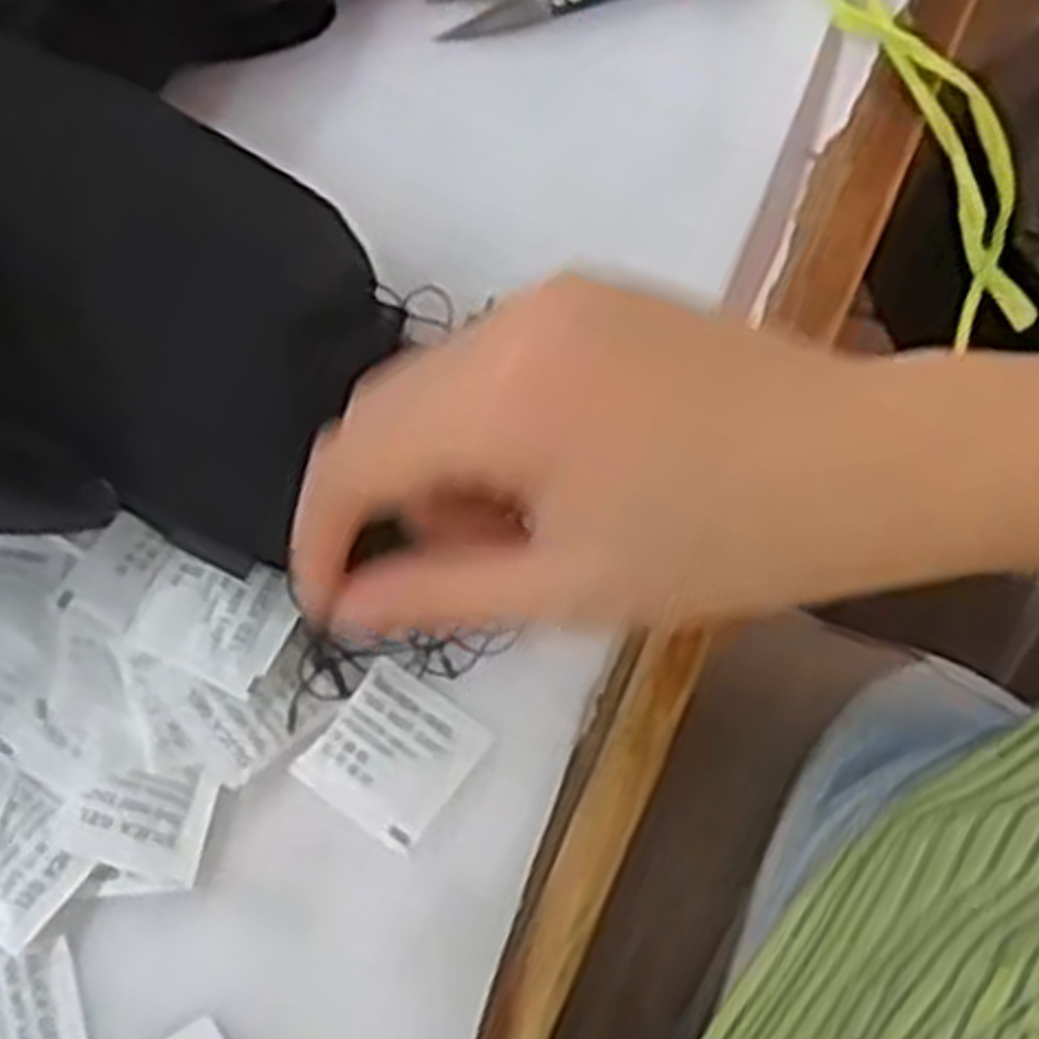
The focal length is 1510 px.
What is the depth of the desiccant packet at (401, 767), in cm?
41.6
